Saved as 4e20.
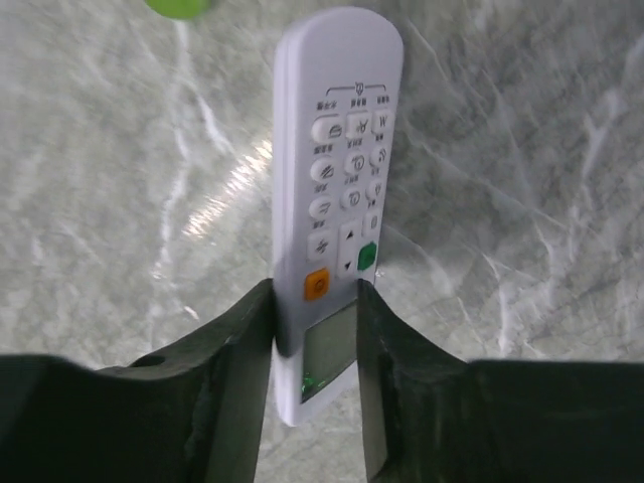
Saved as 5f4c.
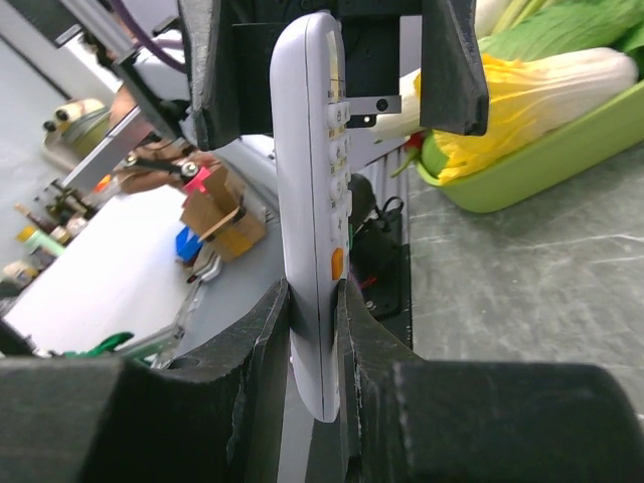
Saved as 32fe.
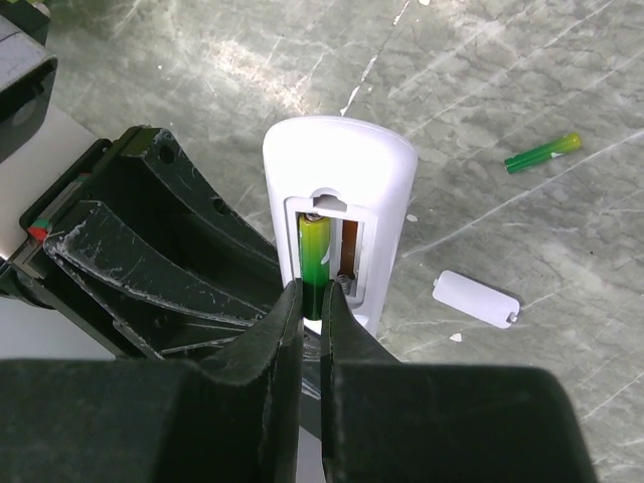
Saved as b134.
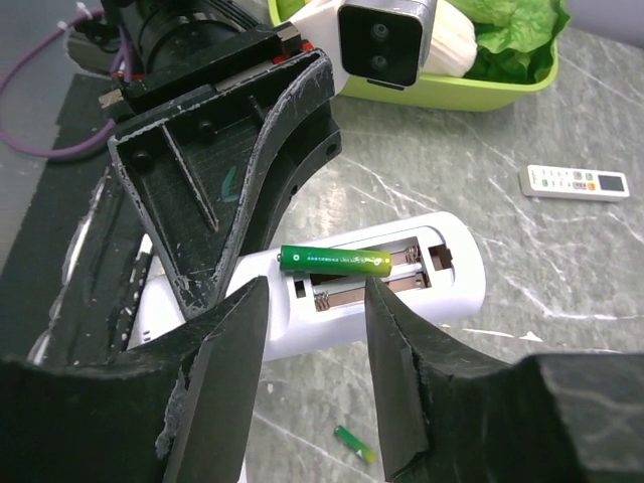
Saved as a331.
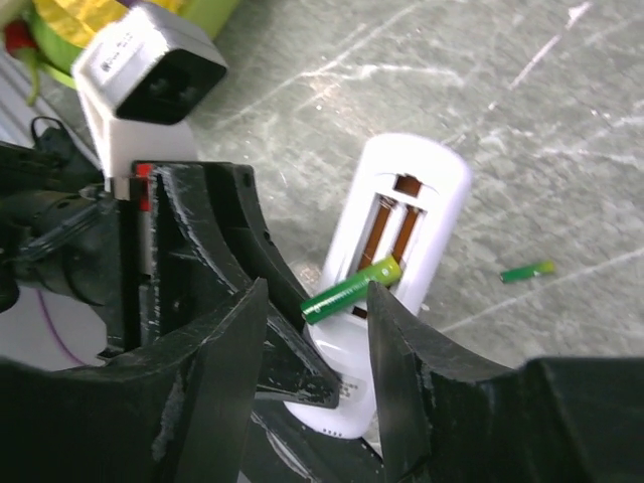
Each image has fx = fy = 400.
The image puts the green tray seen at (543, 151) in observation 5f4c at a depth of 15.9 inches.
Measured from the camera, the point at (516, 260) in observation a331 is 14.0 inches away.
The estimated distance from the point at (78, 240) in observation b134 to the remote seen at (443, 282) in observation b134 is 14.0 inches.
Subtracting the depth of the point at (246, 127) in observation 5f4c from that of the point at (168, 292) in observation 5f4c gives 84.0 inches.
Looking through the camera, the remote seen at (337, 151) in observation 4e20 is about 4.3 inches away.
